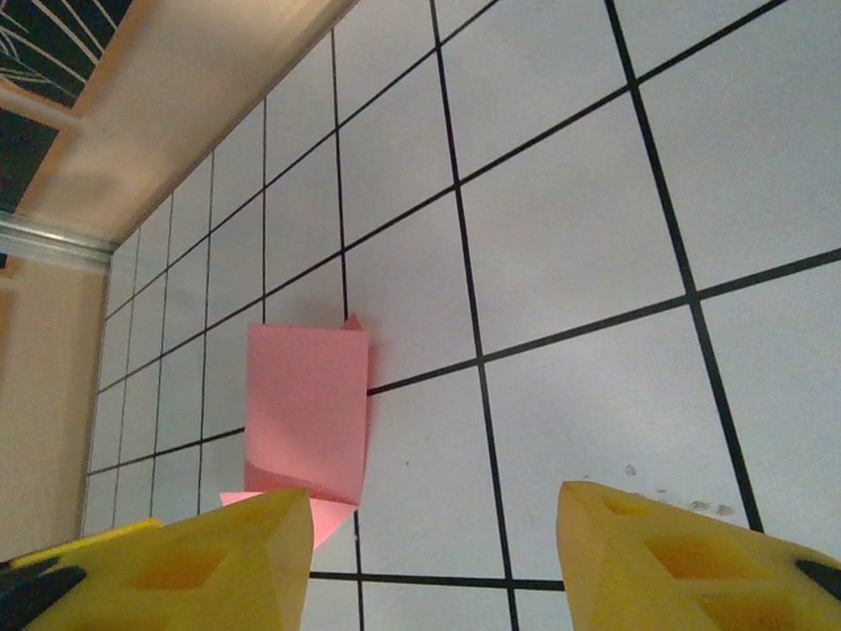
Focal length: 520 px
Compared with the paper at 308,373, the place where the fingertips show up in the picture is lower.
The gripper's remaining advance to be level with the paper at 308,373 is 8.0 in.
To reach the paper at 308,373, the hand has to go left.
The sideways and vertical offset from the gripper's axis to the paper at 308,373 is 2.8 in to the left and 3.9 in down.
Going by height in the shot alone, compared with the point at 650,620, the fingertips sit higher.
